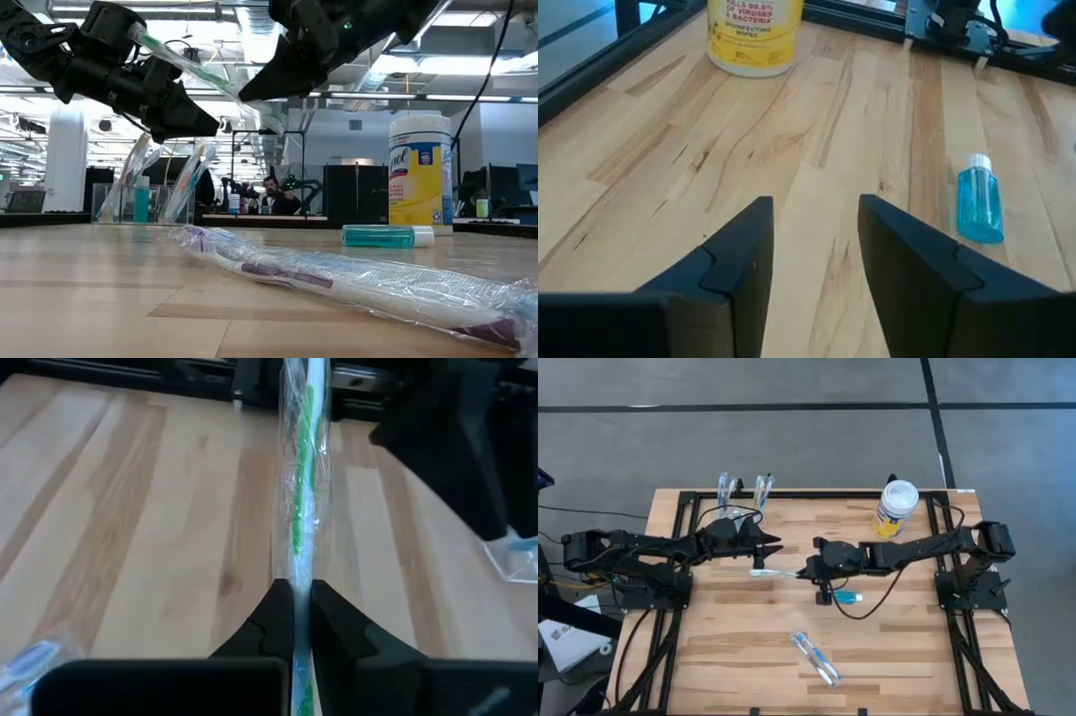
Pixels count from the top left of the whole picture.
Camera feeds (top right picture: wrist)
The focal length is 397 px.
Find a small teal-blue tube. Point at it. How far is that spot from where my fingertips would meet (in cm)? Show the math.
Where the fingertips would meet: pixel (820, 210), depth ≈ 11.0 cm
Small teal-blue tube: pixel (981, 198), depth ≈ 32.1 cm
Forward = object depth - fingertip depth = 32.1 - 11.0 = 21.1 cm
Right of the fingertips ≈ 15.1 cm
Down from the fingertips ≈ 2.7 cm
Distance = √(forward² + right² + down²) = √(21.1² + 15.1² + 2.7²) = 26.1 cm
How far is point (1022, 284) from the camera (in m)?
0.061
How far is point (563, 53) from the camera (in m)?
2.145
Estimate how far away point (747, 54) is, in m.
0.437
